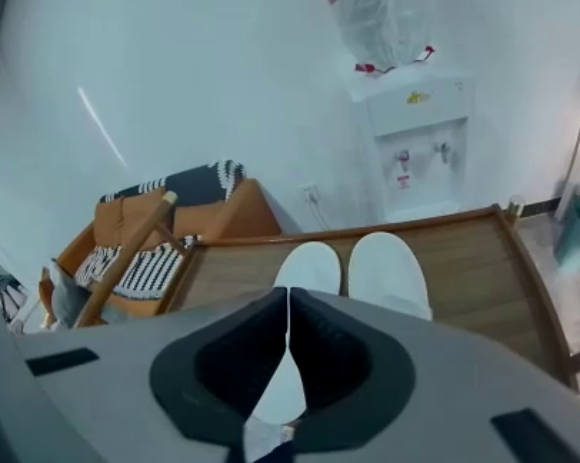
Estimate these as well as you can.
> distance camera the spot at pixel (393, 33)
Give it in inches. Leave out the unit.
12.8
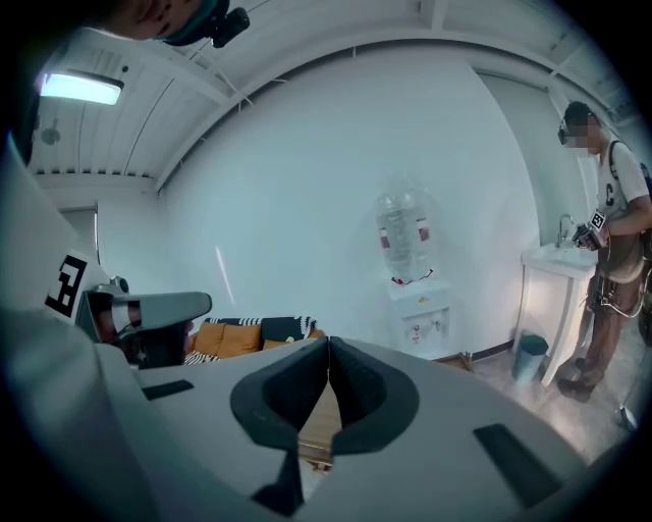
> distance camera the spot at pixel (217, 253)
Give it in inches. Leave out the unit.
54.1
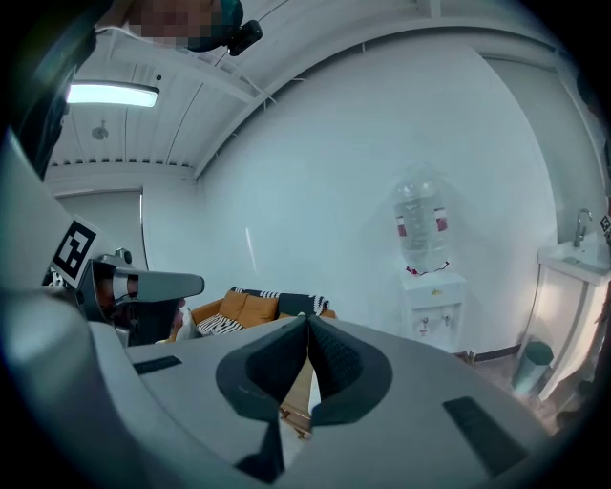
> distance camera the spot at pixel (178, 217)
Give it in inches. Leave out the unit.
77.0
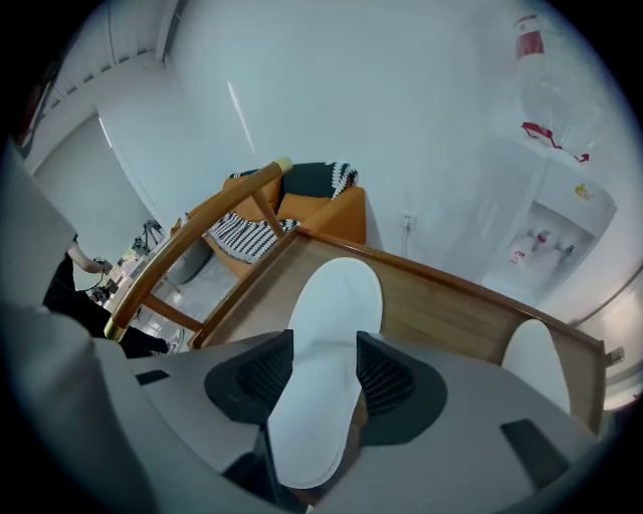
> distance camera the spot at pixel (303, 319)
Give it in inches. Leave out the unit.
7.2
